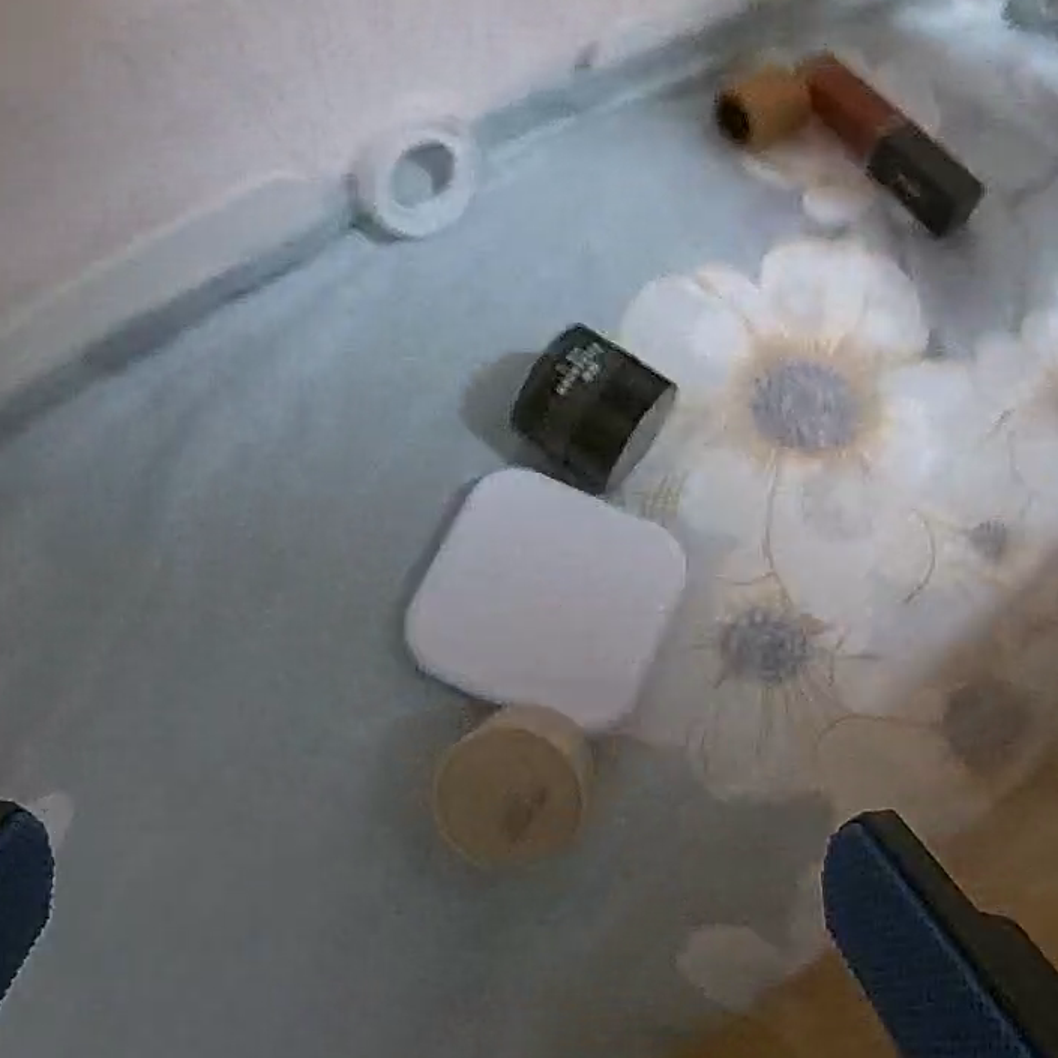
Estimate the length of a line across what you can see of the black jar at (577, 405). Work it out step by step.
Real span ≈ 3.6 cm
Endpoints: (528, 372), (645, 451)
Span in the image = √((645 − 528)² + (451 − 372)²) = 141 px
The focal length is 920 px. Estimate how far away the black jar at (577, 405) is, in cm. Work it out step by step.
Depth = focal length × real span / span in the image = 920 × 3.6 / 141 = 23.5 cm
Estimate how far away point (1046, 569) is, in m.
0.236
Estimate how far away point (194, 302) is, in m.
0.268
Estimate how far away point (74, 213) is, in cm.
21.2
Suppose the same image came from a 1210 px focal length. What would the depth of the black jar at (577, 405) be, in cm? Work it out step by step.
Depth = focal length × real span / span in the image = 1210 × 3.6 / 141 = 30.9 cm
